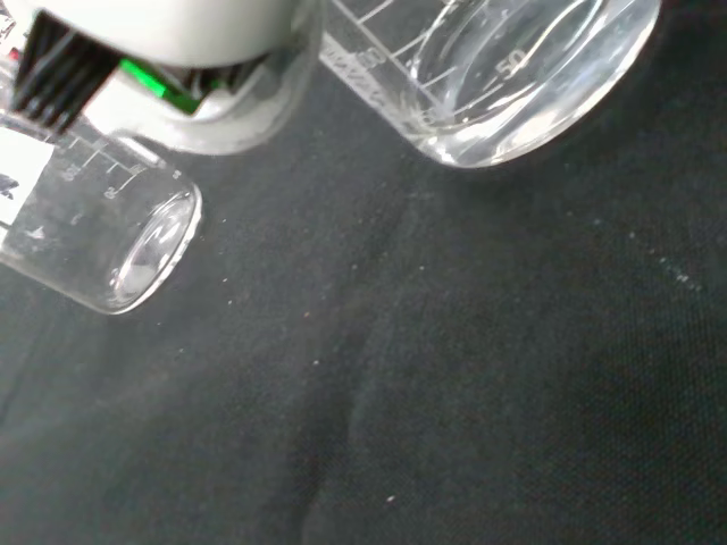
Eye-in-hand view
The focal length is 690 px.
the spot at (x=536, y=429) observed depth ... 105 mm
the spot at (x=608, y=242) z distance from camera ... 115 mm
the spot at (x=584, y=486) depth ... 95 mm
